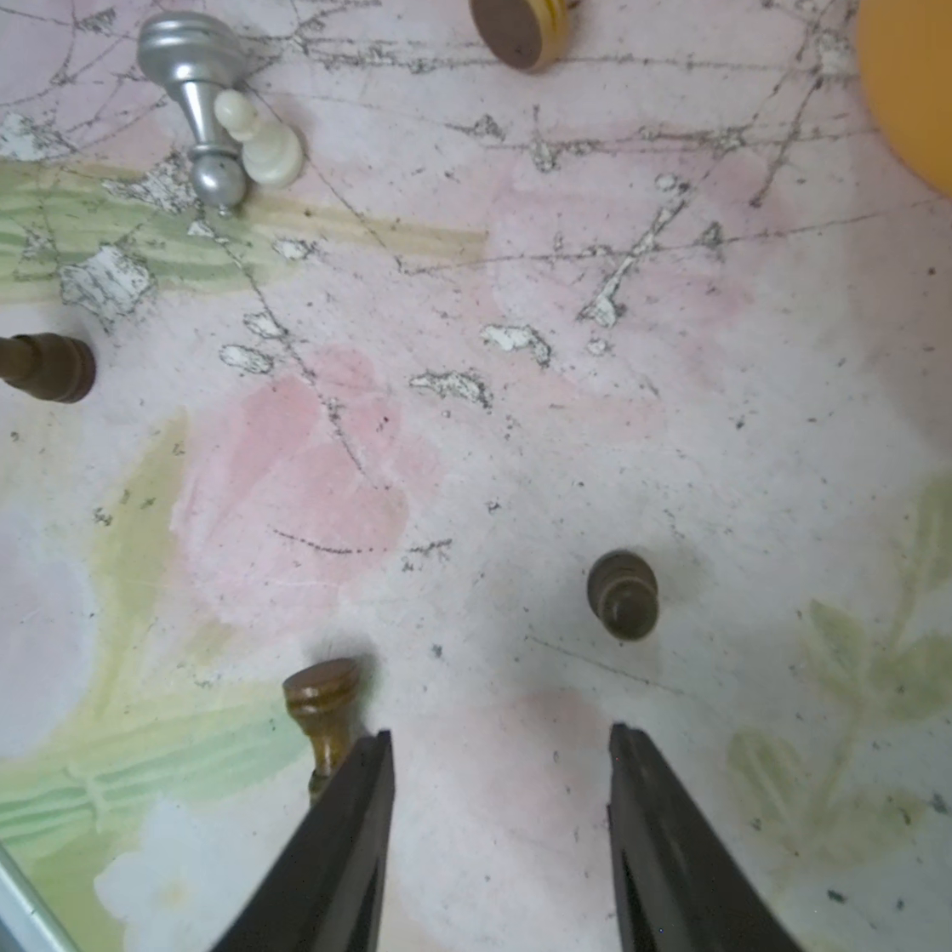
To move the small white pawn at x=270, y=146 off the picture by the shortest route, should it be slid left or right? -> Left.
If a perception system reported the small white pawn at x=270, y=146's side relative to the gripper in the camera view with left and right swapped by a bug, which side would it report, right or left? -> Right.
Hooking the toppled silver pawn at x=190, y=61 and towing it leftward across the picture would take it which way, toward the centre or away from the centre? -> Away from the centre.
